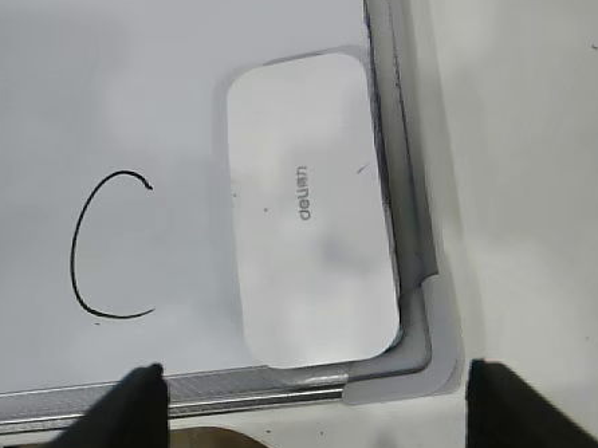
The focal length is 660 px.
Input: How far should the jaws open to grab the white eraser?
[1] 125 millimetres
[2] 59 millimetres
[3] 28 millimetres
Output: 2
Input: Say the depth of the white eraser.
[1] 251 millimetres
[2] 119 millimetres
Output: 1
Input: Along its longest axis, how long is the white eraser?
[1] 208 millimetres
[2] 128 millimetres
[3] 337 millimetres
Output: 2
